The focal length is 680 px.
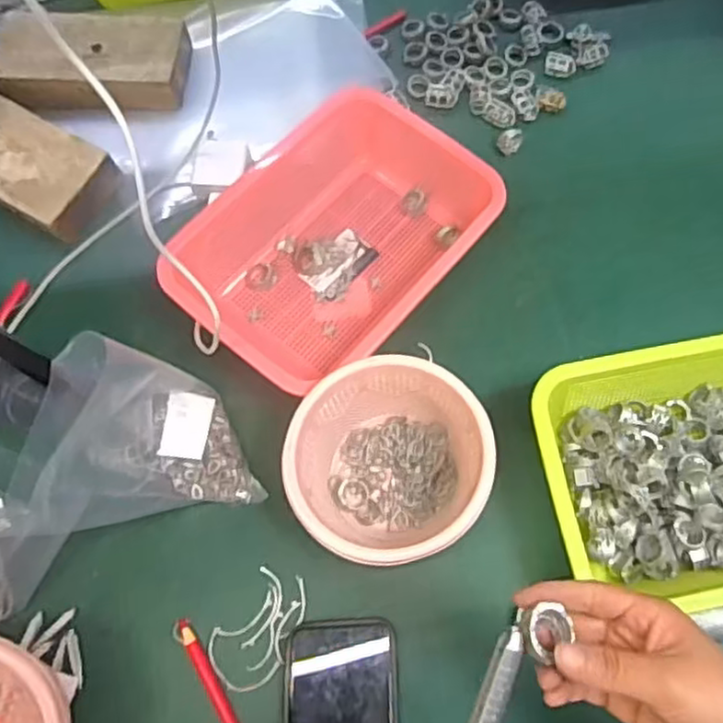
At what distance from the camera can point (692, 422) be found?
543mm

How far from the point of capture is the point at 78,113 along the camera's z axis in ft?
2.277

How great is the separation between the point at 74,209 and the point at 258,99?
0.698 feet

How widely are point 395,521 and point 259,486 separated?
0.382 ft

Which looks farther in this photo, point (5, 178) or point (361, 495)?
point (5, 178)

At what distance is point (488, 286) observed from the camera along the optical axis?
2.050 ft

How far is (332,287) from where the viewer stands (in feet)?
2.078

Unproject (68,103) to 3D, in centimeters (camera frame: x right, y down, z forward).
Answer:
(-27.5, -25.0, 68.9)

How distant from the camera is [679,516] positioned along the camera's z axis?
51.0 cm

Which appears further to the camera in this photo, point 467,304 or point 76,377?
point 467,304

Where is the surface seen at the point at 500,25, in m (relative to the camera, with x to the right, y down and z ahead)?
(0.156, -0.371, 0.719)

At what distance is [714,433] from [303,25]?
577 millimetres

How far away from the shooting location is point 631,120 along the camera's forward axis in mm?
685

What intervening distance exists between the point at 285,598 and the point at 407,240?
326 mm

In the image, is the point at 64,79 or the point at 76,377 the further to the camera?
the point at 64,79

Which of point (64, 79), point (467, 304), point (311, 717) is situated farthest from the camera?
point (64, 79)

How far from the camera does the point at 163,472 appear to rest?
58.4cm

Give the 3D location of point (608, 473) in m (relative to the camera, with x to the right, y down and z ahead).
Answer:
(0.198, 0.088, 0.519)

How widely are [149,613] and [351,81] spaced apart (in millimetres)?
528

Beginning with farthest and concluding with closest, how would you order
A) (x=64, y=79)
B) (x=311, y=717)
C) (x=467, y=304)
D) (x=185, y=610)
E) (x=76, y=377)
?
(x=64, y=79), (x=467, y=304), (x=185, y=610), (x=311, y=717), (x=76, y=377)

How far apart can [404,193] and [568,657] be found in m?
0.467

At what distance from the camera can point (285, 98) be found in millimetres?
718

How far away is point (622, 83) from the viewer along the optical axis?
691 millimetres
